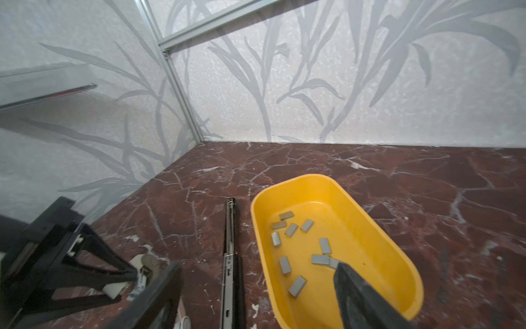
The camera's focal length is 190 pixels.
Operator: To shift a zoomed-in viewing window from the pale mini stapler near column 148, row 260 over to the drawer slide near column 230, row 242, would the window move right or left?
Robot: Right
Operator: If the drawer slide near column 230, row 242 tows the pale mini stapler near column 148, row 260 behind it, which way is the pair heading in the image, right or left?
Robot: Right
